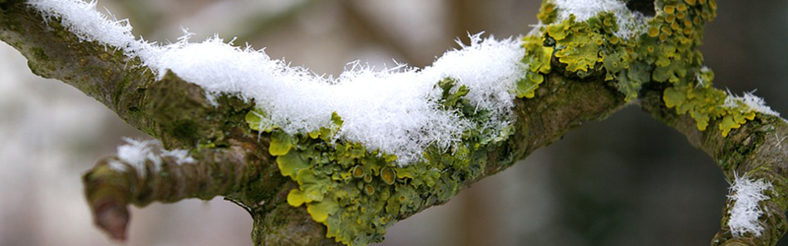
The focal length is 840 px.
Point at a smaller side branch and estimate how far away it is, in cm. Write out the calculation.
Pixel: (160, 184)
Edges: (87, 199), (256, 166)
Apparent span = sqrt((256 - 87)^2 + (199 - 166)^2) = 172 px
Real span ≈ 3.6 cm
Depth = focal length * real span / apparent span = 840 * 3.6 / 172 = 17.6 cm
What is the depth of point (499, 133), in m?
0.239
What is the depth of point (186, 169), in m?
0.184
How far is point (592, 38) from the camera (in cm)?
25.1
